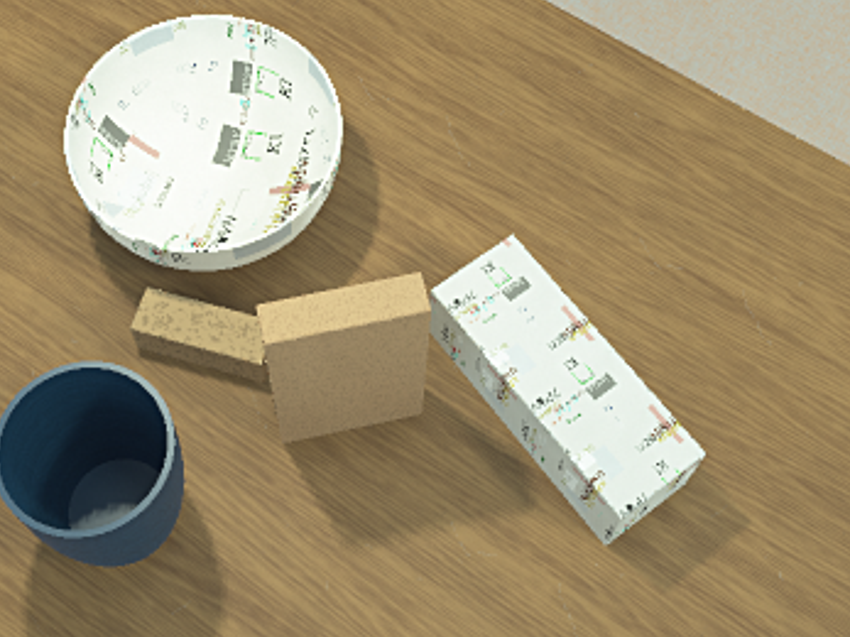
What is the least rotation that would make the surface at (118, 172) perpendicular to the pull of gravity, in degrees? 47
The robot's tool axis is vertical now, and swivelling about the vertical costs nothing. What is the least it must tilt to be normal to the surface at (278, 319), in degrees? 0
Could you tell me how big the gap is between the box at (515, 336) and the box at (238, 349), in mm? 99
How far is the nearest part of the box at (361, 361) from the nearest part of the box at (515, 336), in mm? 29
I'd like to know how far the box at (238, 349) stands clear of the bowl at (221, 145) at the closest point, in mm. 17
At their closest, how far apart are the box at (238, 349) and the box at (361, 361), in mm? 19
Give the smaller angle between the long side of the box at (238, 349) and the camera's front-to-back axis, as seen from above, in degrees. 79
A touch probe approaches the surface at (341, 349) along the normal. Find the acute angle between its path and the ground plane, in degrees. 0
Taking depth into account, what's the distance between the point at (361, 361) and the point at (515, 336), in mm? 113
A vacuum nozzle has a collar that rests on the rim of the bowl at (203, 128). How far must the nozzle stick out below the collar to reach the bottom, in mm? 86
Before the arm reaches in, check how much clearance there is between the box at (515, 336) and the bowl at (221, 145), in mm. 90
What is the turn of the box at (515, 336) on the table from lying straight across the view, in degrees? 53
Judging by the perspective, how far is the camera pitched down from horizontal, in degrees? 67
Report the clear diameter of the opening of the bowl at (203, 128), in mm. 174
